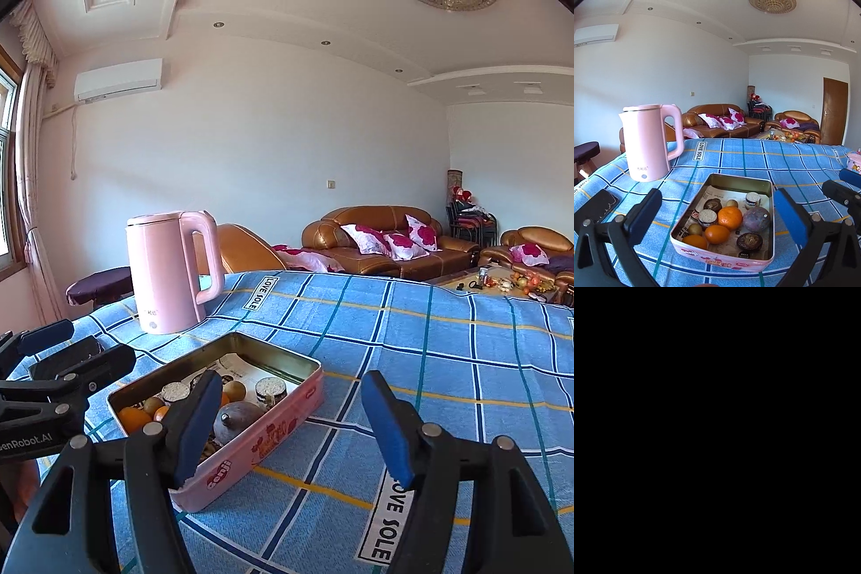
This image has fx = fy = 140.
How far back from the lens is the tin at (x=721, y=257) in millimeters? Roughly is fine. Don't use digits. one hundred twenty-six millimetres
How far does the small green fruit at (x=695, y=229) sit from the purple fruit at (x=756, y=219) in millimeters? Roughly is fine. Don't use digits. one hundred one millimetres
Tell me how far into the scene the small green fruit at (x=695, y=229) sits, measured from the camera. Report lengths in millimeters. Roughly is fine. Don't use digits. one hundred eighty-four millimetres
nearer the camera? the kettle at (x=647, y=143) or the purple fruit at (x=756, y=219) the purple fruit
Need to know how much deeper the surface at (x=821, y=125) is than the counter at (x=765, y=159). Report lengths in millimeters. Roughly is fine. Don't use digits. two thousand seven hundred ninety-nine millimetres
Judge whether the dark wrinkled fruit at (x=749, y=241) lies more than 400 millimetres away from the camera. Reply YES or NO. NO
How far does the surface at (x=645, y=54) lie from the point of view of this shot in millimeters? Roughly is fine. Don't use digits. one thousand seven hundred twenty-two millimetres
